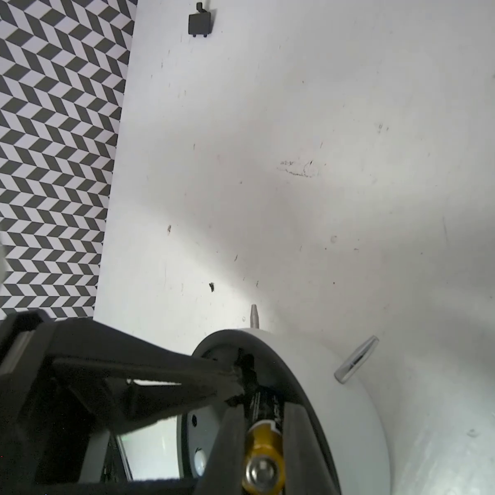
Straight-line distance, gripper fingertips to the battery?
Answer:
19 millimeters.
